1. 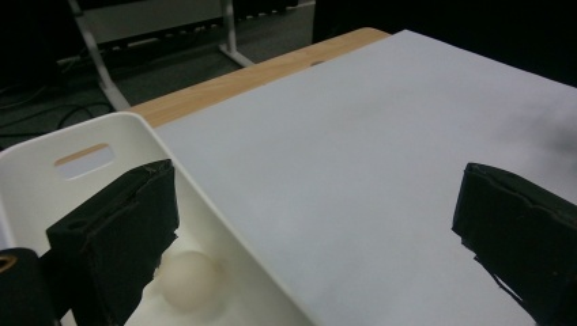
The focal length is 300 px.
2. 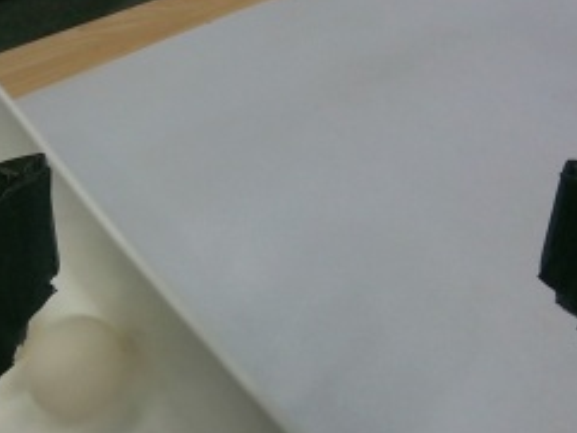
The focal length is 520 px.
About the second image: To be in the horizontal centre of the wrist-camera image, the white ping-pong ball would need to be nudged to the right.
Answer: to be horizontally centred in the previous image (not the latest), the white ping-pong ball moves right.
